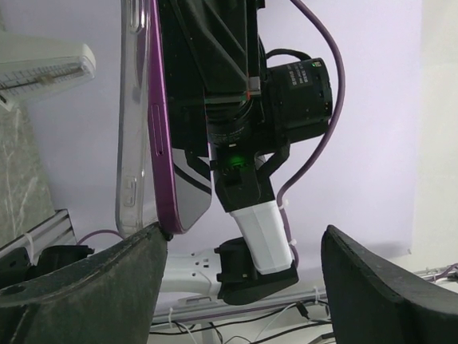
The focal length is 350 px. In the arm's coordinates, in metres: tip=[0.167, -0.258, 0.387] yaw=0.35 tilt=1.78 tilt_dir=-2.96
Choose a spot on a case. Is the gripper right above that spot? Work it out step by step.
Case: pixel (128, 113)
Spot straight below the gripper: left of the image
Offset right in the image ≈ -0.033 m (measured parallel to the ground, though from here the point appears right of the landing spot)
Offset up in the image ≈ -0.043 m
Image right, in the arm's axes = (cos(yaw), sin(yaw)) = (cos(0.35), sin(0.35)) = (0.939, 0.343)
Image up, in the arm's axes = (-sin(yaw), cos(yaw)) = (-0.343, 0.939)
Move = offset right · image right + offset up · image up = -0.033 · (0.939, 0.343) + (-0.043) · (-0.343, 0.939) = (-0.016, -0.052) m
Target = tip + move = (0.167, -0.258) + (-0.016, -0.052) = (0.151, -0.310) m
Length of the move = √((-0.016)² + (-0.052)²) = 0.054 m
Lined up (within 0.02 m)? 0.054 ≥ 0.02, so no
